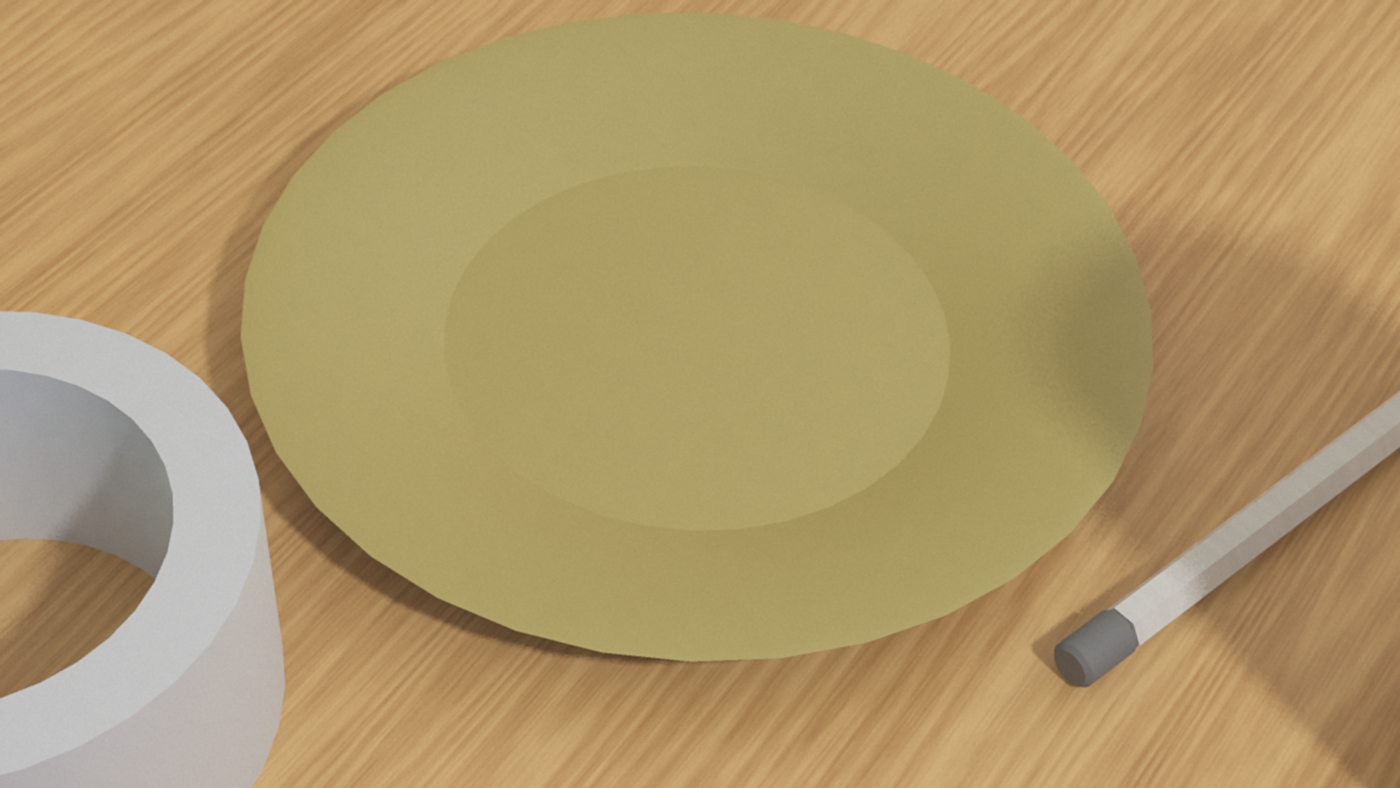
camera-nearest of the point at (509, 65) and the point at (955, 668)	the point at (955, 668)
the plate located at (697, 336) depth value	20.5 inches
camera-to-point at (1119, 393) distance	19.7 inches
lens-to-point at (634, 285) distance	20.9 inches
the point at (854, 115) depth (from camera)	22.1 inches
the point at (477, 260) distance to camera	21.1 inches
range to the point at (1315, 501)	19.4 inches
